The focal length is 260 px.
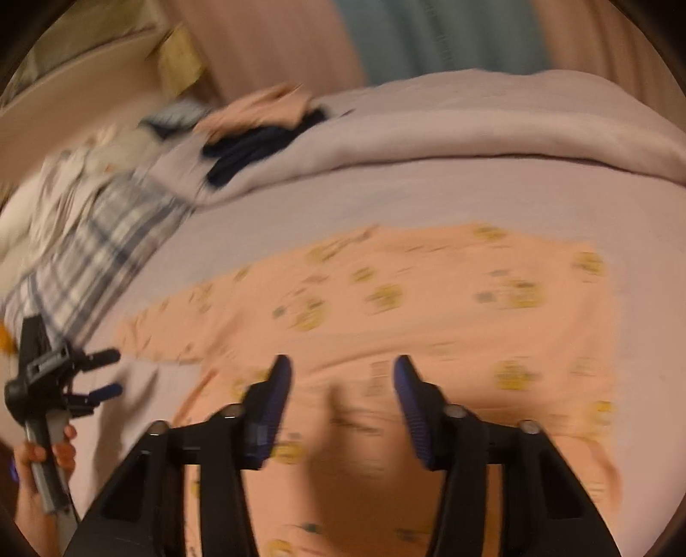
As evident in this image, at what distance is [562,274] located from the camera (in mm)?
156

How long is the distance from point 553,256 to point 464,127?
243 millimetres

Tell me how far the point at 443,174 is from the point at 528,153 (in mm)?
135

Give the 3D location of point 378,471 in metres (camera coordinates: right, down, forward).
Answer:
(0.022, 0.103, 0.127)

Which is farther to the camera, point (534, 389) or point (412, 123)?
point (412, 123)

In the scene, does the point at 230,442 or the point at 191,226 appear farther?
the point at 191,226

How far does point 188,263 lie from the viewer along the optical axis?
17.97 inches

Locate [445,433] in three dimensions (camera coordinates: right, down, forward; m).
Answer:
(0.034, 0.045, 0.072)

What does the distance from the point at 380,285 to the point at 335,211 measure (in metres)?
0.177

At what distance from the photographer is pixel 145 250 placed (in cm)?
54.6

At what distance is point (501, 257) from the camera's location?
19.3 centimetres

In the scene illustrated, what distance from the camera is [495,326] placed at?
0.155m

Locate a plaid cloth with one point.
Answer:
(99,239)

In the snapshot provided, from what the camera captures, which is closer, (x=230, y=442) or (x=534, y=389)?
(x=230, y=442)

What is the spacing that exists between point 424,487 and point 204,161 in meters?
0.810

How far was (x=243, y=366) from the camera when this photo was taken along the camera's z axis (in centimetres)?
22.7

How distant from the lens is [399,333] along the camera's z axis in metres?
0.183

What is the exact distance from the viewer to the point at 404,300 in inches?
8.01
